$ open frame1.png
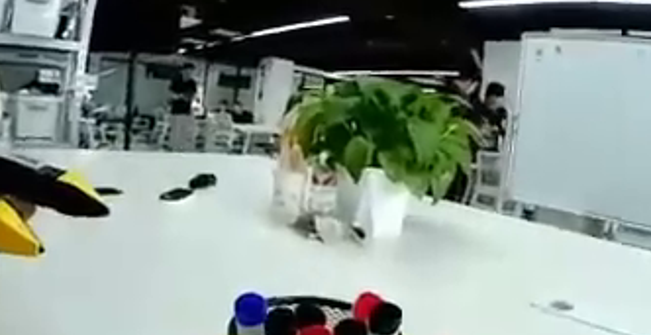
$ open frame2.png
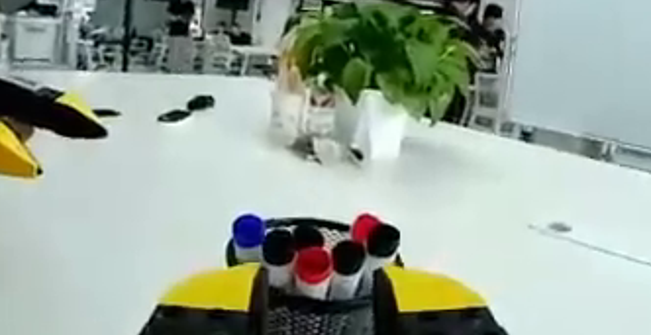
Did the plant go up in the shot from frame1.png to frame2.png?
Yes.
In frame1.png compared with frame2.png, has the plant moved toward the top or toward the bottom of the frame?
Toward the bottom.
